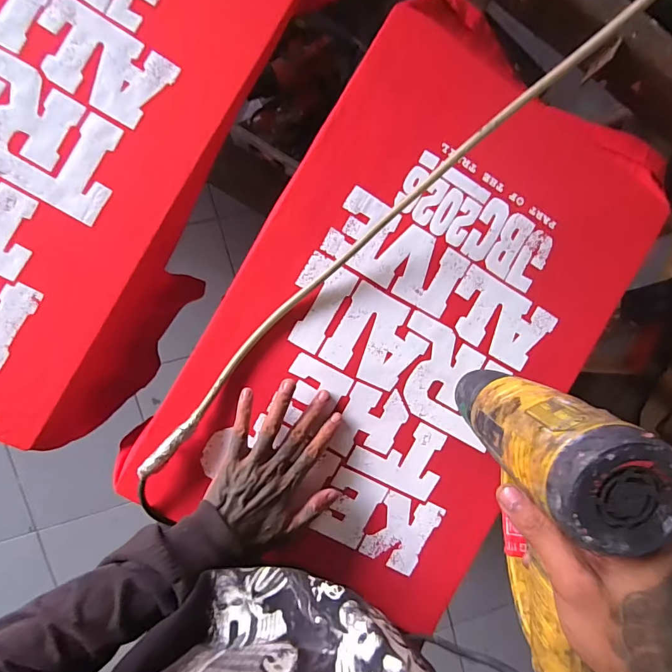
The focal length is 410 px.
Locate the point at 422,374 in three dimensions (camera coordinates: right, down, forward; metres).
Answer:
(0.100, 0.046, 0.467)

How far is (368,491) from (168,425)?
0.231 m

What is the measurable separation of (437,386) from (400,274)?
13.5 cm

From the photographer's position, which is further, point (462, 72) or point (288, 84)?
point (288, 84)

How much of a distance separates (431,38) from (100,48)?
338mm

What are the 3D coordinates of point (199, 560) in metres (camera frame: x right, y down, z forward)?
(-0.120, 0.199, 0.349)

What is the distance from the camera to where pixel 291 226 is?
44.4 cm

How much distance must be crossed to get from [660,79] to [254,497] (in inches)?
24.66

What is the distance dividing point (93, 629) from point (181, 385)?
216mm

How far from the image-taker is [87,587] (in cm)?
31.8

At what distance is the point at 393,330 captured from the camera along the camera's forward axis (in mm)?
461

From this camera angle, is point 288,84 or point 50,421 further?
point 288,84

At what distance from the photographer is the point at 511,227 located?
47.5 cm

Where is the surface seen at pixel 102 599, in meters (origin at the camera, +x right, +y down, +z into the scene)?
(-0.187, 0.212, 0.316)

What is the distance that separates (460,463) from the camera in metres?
0.467

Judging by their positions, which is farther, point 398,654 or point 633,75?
point 633,75

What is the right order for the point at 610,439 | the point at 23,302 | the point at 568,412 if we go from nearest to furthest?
the point at 610,439
the point at 568,412
the point at 23,302

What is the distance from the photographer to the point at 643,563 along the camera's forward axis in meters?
0.227

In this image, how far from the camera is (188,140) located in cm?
42.3

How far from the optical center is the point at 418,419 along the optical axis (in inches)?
18.40

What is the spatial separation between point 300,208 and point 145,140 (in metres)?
0.164

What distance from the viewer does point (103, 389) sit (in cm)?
48.4

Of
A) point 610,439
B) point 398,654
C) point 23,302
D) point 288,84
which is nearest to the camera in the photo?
point 610,439
